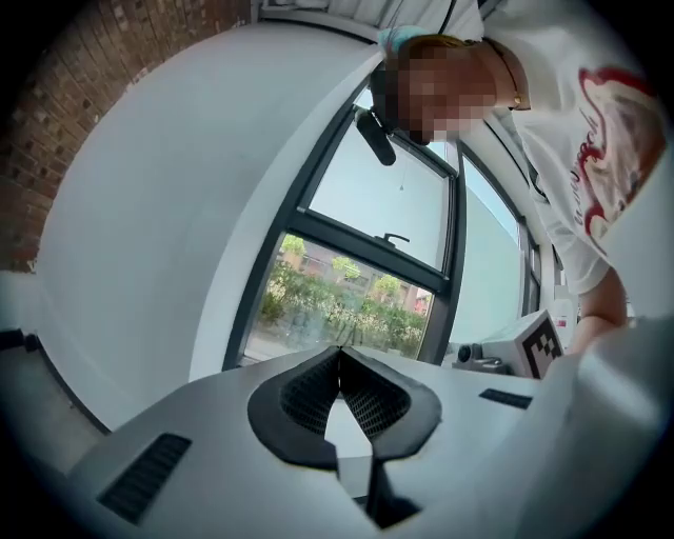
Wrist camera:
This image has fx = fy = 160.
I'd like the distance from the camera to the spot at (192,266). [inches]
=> 9.4
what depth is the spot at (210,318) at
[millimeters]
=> 291
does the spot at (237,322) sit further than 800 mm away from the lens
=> No
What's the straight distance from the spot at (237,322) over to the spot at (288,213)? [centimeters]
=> 42.5
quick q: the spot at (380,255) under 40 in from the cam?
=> Yes
